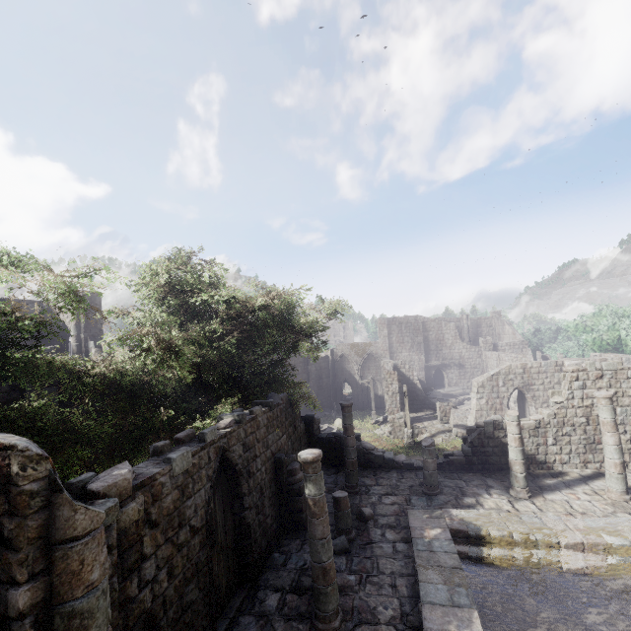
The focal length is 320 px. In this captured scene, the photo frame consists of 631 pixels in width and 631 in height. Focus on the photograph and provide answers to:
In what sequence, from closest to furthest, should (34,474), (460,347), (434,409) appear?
(34,474) → (434,409) → (460,347)

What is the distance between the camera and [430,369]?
4625 cm

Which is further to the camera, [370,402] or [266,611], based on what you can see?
[370,402]

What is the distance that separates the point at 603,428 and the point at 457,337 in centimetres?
3477

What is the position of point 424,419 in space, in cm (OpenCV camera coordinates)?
(1149, 1097, 3328)

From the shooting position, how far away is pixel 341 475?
630 inches

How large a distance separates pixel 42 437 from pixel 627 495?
2005 centimetres

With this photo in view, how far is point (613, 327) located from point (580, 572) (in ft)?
114

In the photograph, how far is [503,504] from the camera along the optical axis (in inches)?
489

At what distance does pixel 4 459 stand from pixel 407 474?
52.2 feet

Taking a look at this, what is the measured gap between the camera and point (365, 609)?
786 centimetres

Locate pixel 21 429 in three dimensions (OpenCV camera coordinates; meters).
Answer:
(-8.20, 3.17, 8.79)

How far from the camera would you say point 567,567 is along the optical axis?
9.40 m

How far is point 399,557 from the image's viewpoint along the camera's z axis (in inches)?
384

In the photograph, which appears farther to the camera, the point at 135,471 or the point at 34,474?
the point at 135,471

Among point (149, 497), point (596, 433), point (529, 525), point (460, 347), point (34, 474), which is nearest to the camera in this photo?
point (34, 474)

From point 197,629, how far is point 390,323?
43707 mm

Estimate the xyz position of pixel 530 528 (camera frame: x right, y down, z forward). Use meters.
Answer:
(6.99, 6.93, 10.24)

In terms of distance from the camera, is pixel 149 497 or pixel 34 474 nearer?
pixel 34 474

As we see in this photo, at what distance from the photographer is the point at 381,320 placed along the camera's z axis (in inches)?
1881

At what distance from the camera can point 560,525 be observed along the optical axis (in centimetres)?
1048

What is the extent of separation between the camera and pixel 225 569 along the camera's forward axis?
329 inches

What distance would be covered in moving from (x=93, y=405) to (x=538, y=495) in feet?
73.4
